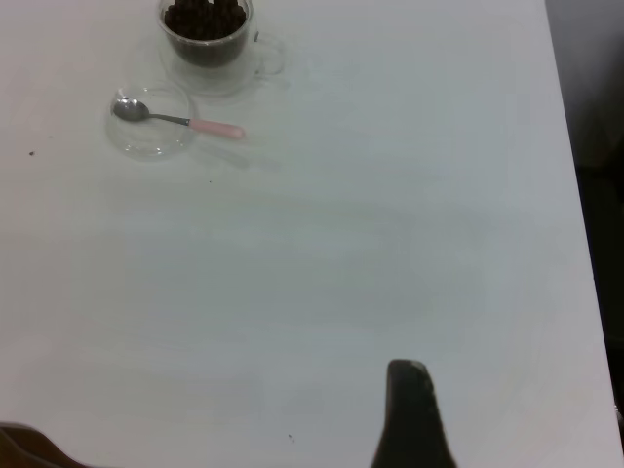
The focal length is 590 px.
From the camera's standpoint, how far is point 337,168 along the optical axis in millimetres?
562

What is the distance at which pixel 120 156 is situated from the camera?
0.55m

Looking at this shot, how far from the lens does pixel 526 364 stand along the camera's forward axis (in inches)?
18.91

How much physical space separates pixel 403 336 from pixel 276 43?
34.2 centimetres

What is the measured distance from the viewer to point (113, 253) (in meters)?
0.51

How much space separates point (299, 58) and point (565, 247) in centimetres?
32.1

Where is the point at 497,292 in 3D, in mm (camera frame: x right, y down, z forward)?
(163, 45, 509)

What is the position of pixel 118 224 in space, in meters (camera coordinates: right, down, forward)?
(-0.165, -0.013, 0.520)

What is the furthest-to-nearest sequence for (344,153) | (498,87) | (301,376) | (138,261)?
(498,87) > (344,153) > (138,261) > (301,376)

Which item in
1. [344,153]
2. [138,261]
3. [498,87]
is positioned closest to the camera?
[138,261]

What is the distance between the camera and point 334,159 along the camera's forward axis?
566 millimetres

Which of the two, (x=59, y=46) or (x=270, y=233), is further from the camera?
(x=59, y=46)

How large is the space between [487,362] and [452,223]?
0.422 ft

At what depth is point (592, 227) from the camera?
91.9 cm

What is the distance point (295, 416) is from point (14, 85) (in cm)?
42.1

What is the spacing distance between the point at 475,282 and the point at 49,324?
353 millimetres

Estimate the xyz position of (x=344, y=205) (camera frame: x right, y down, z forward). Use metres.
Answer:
(0.034, -0.032, 0.542)

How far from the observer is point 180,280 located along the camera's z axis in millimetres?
499

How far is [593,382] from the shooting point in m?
0.48

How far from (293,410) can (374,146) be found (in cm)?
26.4

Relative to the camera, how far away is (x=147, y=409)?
1.469 ft

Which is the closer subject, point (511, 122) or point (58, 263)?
point (58, 263)

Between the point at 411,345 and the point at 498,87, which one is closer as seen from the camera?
the point at 411,345
